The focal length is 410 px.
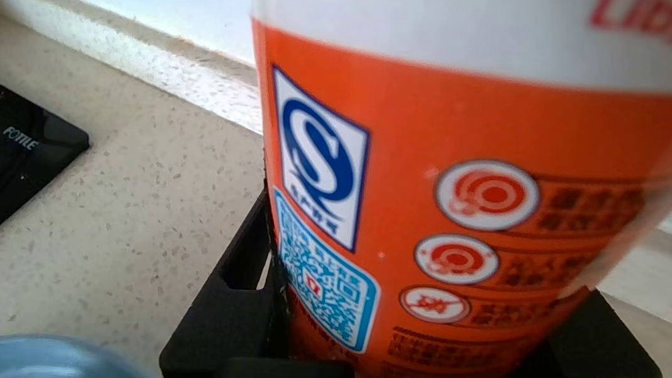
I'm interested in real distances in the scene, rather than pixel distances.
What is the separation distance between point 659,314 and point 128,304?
0.820ft

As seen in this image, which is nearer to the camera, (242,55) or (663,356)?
(663,356)

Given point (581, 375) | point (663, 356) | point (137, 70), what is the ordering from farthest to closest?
point (137, 70), point (663, 356), point (581, 375)

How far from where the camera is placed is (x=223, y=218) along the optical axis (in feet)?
0.743

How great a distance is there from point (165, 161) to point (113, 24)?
10.3 cm

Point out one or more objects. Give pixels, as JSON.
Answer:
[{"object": "orange detergent bottle", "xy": [447, 196]}]

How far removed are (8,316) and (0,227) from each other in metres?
0.057

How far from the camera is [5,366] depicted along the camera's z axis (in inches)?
6.62

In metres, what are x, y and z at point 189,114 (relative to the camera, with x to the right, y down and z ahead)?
(-0.096, -0.049, 0.273)

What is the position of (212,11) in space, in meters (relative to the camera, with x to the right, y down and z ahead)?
(-0.066, -0.095, 0.221)

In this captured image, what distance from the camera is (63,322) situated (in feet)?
0.639

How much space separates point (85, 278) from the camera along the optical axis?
0.685 feet

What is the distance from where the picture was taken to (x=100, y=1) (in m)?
0.266

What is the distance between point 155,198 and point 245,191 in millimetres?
52

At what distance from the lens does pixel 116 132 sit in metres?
0.267

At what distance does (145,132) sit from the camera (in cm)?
26.6

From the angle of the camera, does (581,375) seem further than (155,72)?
No

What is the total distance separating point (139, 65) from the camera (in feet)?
0.928
